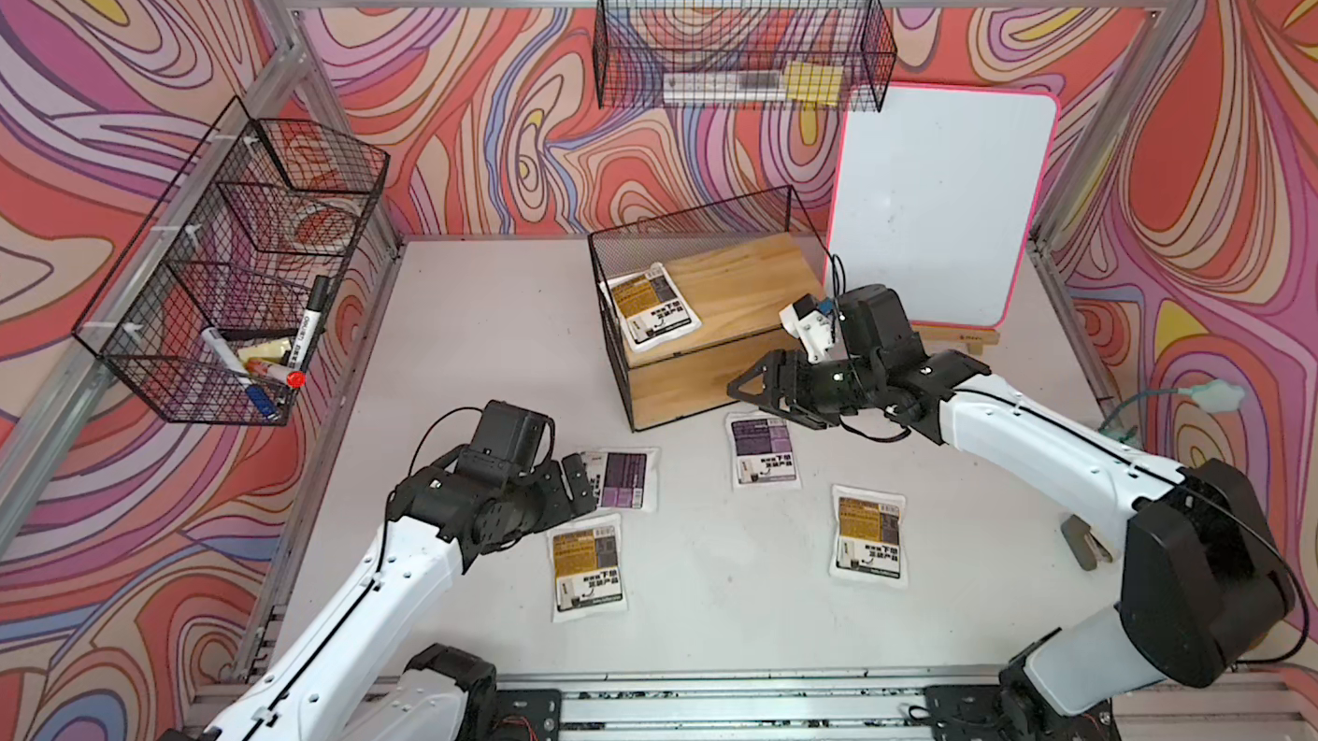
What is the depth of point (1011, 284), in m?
1.009
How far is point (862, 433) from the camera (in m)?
0.719
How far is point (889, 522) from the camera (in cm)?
88.4
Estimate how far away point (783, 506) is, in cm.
91.3
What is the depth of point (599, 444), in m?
0.968
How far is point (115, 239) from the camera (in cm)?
66.2
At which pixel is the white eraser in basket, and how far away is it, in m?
(744, 84), 0.841 m
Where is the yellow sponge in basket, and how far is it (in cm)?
(828, 81), 92.6 cm
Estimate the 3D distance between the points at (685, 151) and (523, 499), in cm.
66.1
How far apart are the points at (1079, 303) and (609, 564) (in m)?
0.902
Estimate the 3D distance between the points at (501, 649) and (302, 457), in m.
0.424
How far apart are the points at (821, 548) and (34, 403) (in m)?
0.816
